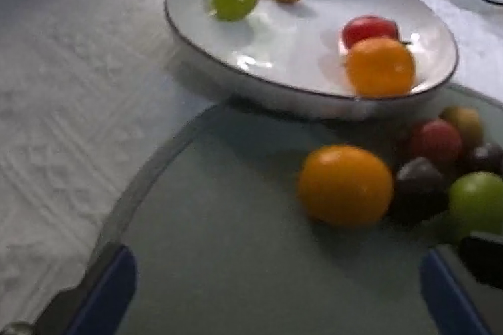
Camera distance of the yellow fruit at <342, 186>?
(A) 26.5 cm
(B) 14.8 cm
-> (B) 14.8 cm
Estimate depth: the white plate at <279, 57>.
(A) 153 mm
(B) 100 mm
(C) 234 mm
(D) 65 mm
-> (C) 234 mm
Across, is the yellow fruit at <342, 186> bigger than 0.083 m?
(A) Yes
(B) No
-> (B) No
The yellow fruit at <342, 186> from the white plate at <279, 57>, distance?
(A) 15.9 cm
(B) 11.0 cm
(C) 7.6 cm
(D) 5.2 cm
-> (B) 11.0 cm
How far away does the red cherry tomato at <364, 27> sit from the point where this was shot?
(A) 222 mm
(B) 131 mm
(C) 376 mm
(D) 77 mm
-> (A) 222 mm
